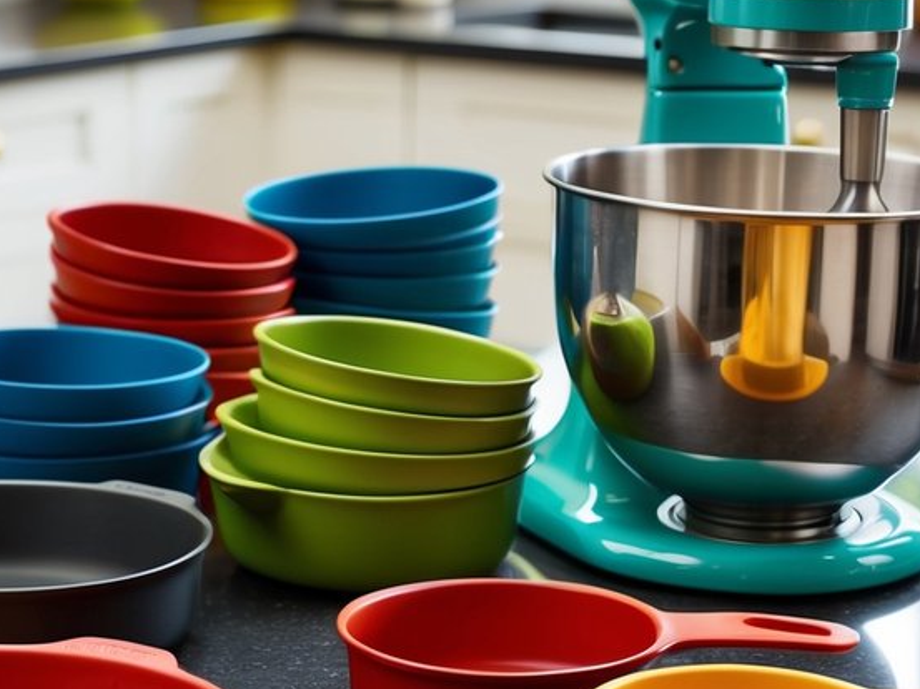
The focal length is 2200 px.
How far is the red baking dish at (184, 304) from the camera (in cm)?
142.6
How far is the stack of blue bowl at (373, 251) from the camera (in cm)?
146.5
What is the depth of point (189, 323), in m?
1.43
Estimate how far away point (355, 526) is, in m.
1.20
